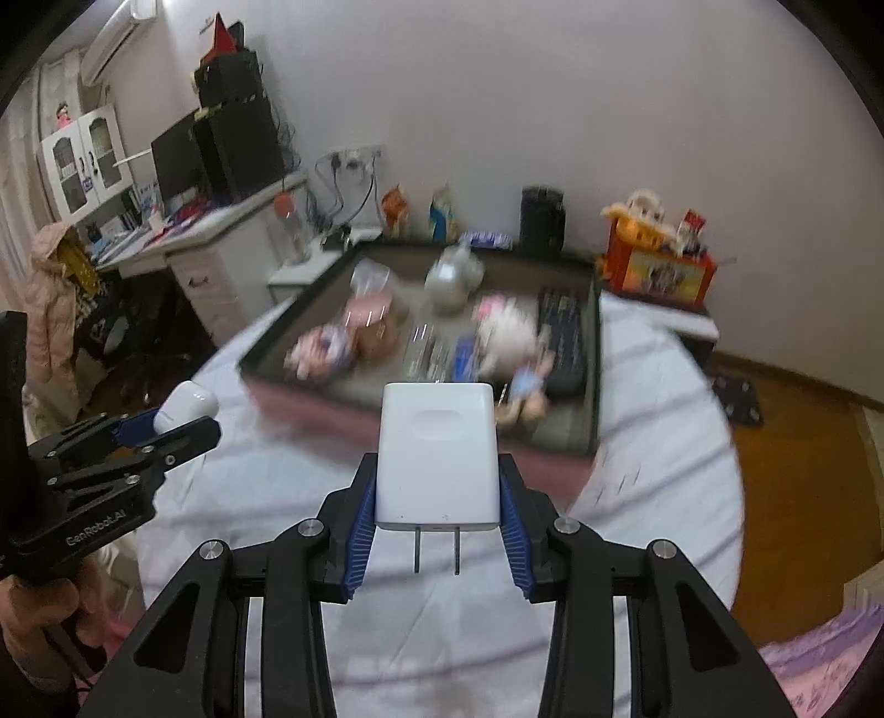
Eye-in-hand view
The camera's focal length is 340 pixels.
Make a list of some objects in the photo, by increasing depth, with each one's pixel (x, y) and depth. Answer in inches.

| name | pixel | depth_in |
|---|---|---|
| small doll | [527, 402] | 9.0 |
| white plush toy | [508, 340] | 9.6 |
| small doll | [321, 352] | 11.7 |
| black remote control | [560, 313] | 12.6 |
| orange toy box | [630, 268] | 32.7 |

